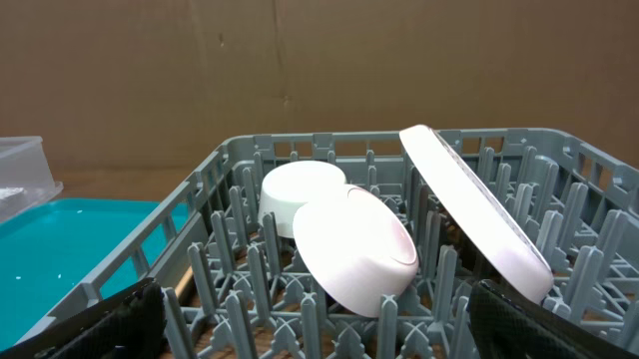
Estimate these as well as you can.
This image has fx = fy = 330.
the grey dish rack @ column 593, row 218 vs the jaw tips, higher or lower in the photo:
Higher
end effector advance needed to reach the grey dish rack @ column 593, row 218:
25.6 centimeters
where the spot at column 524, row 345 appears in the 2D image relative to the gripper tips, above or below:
Below
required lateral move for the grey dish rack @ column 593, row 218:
Right
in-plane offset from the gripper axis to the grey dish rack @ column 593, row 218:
32.6 centimeters right; 13.0 centimeters down
